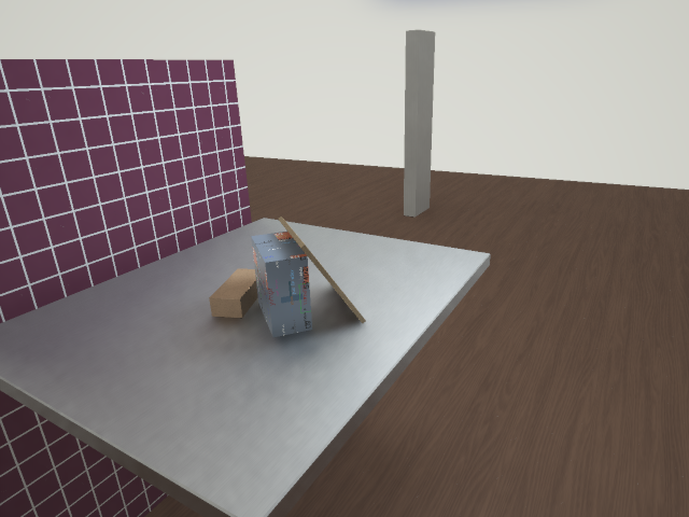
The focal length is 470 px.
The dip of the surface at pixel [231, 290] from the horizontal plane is 0°.
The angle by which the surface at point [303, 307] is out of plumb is 0°.
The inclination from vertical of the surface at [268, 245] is 90°.
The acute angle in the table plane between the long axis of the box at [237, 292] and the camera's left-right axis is 80°.
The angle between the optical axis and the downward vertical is 68°.
